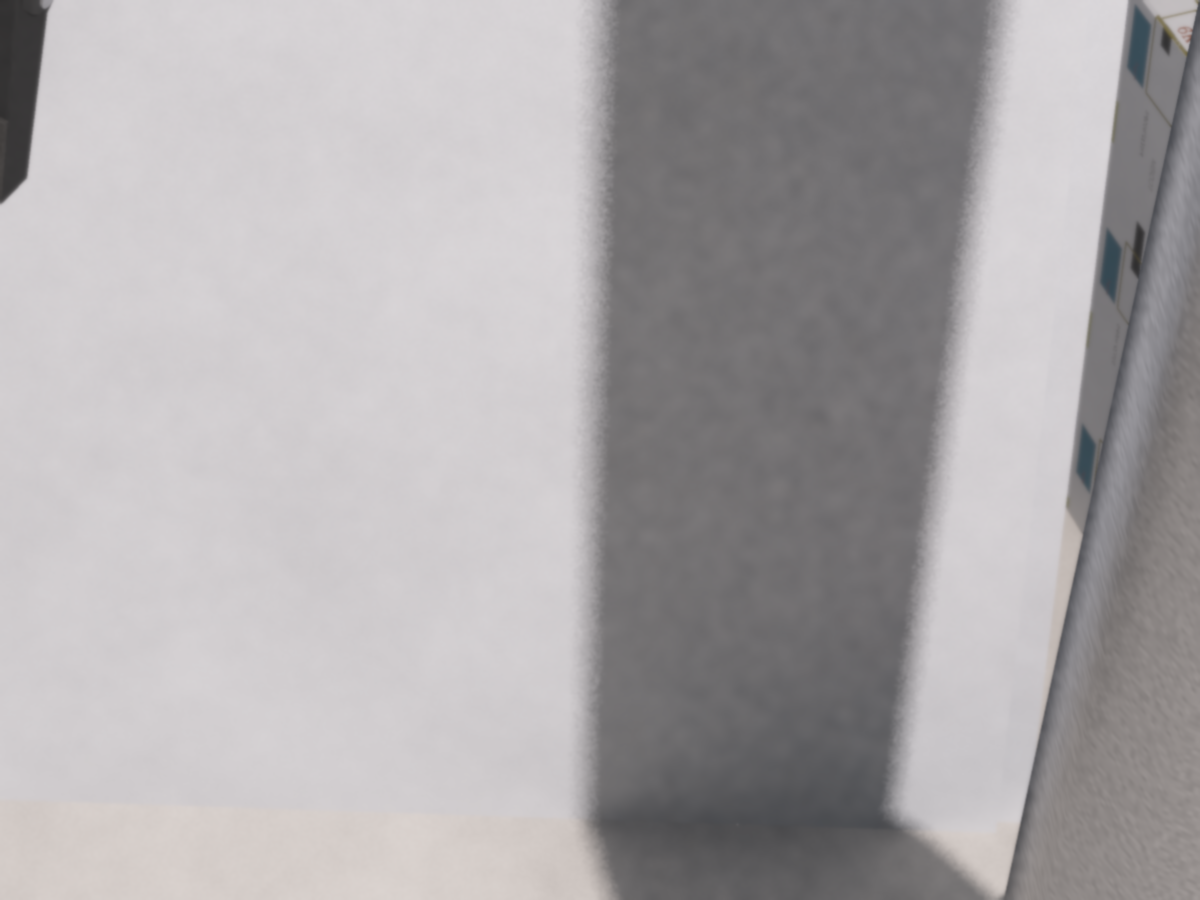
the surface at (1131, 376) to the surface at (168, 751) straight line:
0.459 metres
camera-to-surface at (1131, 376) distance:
0.341 metres
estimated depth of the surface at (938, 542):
0.689 metres
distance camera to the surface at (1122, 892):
0.382 metres
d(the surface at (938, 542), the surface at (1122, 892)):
0.309 metres
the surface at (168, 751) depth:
0.760 metres
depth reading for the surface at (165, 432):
0.678 metres
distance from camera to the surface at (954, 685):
0.724 metres
